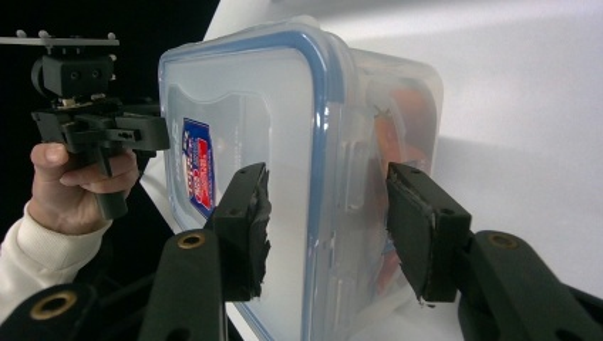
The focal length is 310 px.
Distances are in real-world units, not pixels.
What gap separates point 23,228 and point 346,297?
0.352m

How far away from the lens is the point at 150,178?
0.495 m

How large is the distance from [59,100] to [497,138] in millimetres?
316

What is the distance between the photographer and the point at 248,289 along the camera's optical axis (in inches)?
2.96

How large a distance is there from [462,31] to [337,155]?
14.9cm

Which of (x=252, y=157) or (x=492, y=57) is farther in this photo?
(x=492, y=57)

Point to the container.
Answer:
(285,107)

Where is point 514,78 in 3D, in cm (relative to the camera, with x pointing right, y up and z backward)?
(10.4, 4.5, -15.0)

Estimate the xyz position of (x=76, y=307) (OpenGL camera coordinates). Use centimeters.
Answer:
(-3.8, -2.3, -5.1)

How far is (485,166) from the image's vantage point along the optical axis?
0.487ft

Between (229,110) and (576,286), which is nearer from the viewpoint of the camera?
(576,286)

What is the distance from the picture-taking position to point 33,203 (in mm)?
287

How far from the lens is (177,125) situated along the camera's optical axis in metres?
0.227

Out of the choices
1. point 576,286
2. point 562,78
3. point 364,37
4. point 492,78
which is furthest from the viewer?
point 364,37

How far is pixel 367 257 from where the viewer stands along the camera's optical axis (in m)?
0.098

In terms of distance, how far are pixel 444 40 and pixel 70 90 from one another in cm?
28.3

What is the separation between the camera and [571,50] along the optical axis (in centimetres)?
13.7

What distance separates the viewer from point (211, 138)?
0.183 metres
